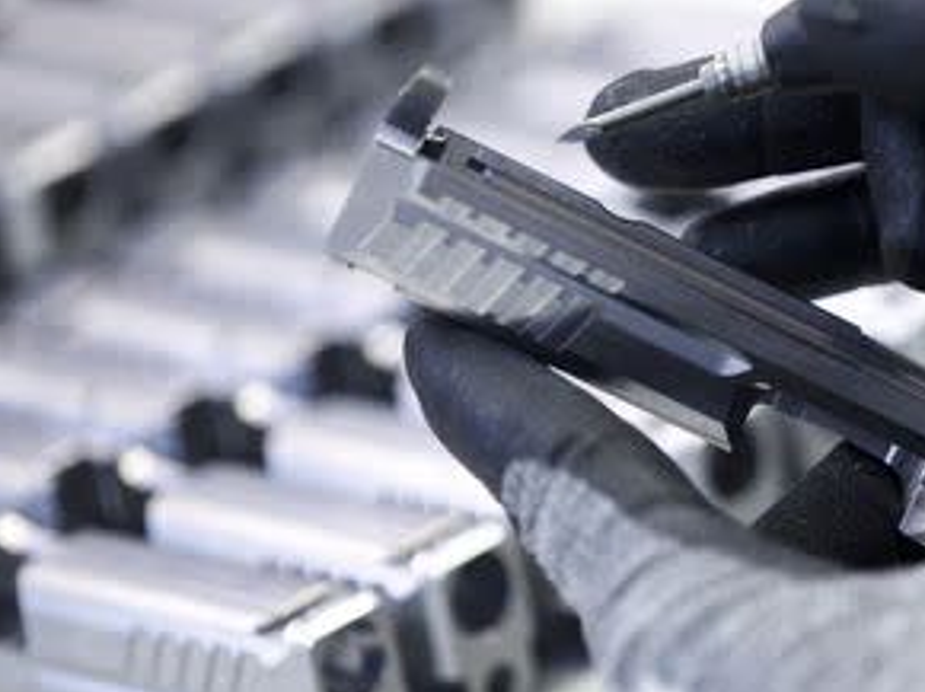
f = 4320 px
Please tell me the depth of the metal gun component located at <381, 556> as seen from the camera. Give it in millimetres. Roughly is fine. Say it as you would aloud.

Nine hundred five millimetres.

